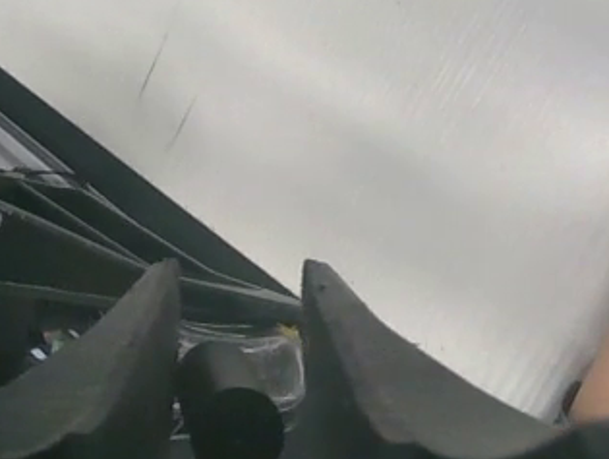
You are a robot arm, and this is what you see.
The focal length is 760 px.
Question: I need the actual distance from the point at (368, 101) to the point at (190, 142), not the on-screen one. Report lengths in cm. Digits only.
Answer: 12.4

Question: Guess how far the point at (190, 142) is from the lens. Report lengths in cm. Digits only.
Answer: 48.0

Question: Tell me: the point at (366, 432) or the point at (441, 163), which is nearer the camera?
Answer: point at (366, 432)

Question: What is the depth value of the point at (368, 101) in cm? Digits only.
Answer: 42.3

Question: what is distance of the point at (300, 33) to the camera
Report lengths in cm. Digits only.
Answer: 44.0

